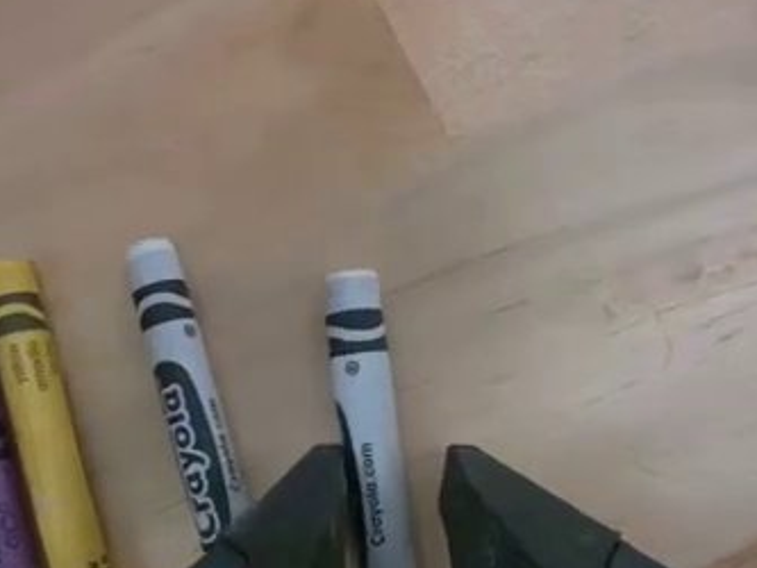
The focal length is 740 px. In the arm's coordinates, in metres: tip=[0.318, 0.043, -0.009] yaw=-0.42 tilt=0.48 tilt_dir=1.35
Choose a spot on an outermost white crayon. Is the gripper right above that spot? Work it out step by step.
Outermost white crayon: at (360, 378)
Where the gripper would land: (399, 478)
Gap right in the picture ≈ -0.005 m
Gap up in the picture ≈ 0.014 m
Picture right, in the arm's axes = (cos(yaw), sin(yaw)) = (cos(-0.42), sin(-0.42)) = (0.913, -0.408)
Picture up, in the arm's axes = (-sin(yaw), cos(yaw)) = (0.408, 0.913)
Move = gap right × picture right + gap up × picture up = -0.005 × (0.913, -0.408) + 0.014 × (0.408, 0.913) = (0.001, 0.015) m
New position = tip + move = (0.318, 0.043) + (0.001, 0.015) = (0.319, 0.058) m
Distance to move = √(0.001² + 0.015²) = 0.015 m
Lined up (within 0.02 m)? 0.015 < 0.02, so yes
